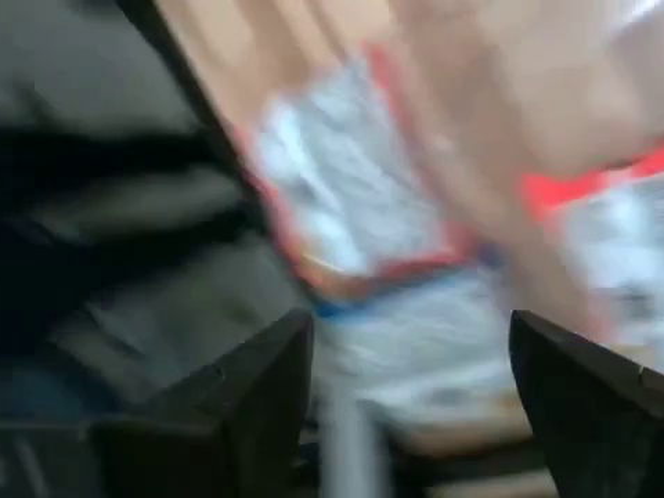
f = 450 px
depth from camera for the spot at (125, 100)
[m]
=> ~1.475m
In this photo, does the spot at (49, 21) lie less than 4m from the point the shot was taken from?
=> Yes
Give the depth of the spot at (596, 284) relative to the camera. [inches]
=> ~9.5in
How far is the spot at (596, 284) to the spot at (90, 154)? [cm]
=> ~97.9cm
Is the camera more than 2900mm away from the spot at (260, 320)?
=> No
